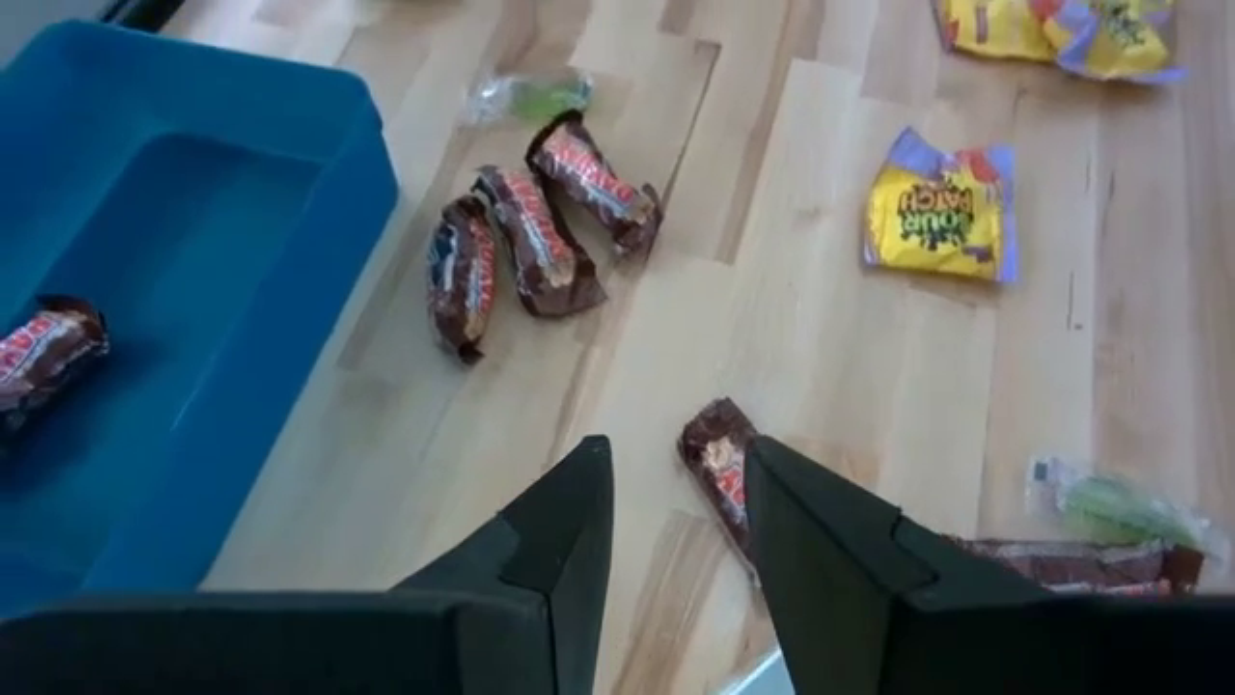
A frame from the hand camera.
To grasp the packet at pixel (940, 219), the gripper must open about 7.1 centimeters.
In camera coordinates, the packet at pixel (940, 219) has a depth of 30.9 centimeters.
